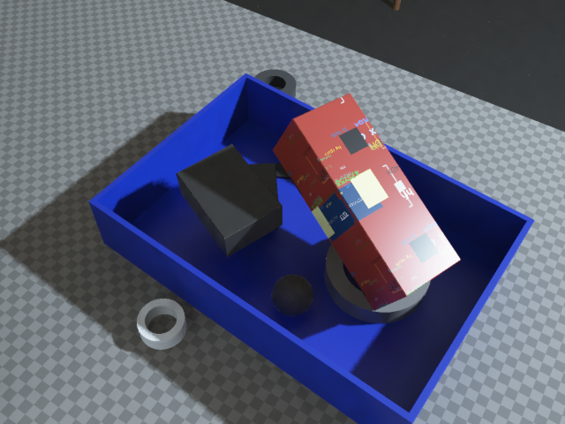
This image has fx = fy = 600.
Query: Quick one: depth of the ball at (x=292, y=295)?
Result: 59.7 centimetres
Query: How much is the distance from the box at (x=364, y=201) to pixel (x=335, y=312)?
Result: 13.6 centimetres
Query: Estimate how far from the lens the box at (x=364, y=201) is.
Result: 56.0 centimetres
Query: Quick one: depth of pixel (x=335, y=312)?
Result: 63.2 centimetres
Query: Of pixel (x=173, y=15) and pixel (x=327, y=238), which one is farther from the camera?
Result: pixel (x=173, y=15)
